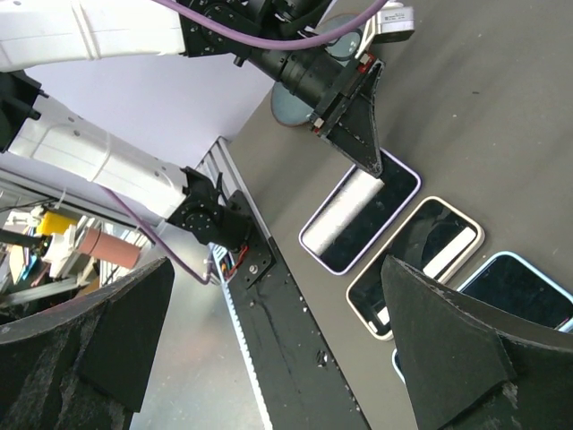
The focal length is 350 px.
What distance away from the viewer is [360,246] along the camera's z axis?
422 mm

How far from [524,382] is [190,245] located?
2.321ft

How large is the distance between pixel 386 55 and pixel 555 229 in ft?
1.124

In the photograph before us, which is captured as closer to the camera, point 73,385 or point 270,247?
point 73,385

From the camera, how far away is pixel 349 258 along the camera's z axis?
426 millimetres

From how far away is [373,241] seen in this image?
1.353 feet

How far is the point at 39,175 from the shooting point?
2.364 ft

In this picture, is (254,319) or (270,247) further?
(270,247)

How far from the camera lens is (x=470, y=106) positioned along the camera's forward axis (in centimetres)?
38.8

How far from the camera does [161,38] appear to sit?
334 millimetres

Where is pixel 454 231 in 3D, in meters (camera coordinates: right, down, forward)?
(0.164, 0.013, 0.340)

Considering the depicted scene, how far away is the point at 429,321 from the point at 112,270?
1025 mm

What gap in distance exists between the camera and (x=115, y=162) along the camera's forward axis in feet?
1.368

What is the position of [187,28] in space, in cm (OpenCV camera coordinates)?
(-9.5, -18.2, 33.3)

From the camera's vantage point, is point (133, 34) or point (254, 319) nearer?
point (133, 34)

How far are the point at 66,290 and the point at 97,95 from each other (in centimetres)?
240.8

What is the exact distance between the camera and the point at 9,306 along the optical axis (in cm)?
253.2

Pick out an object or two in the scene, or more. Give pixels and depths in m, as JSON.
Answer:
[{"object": "lavender", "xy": [363, 219], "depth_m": 0.432}]
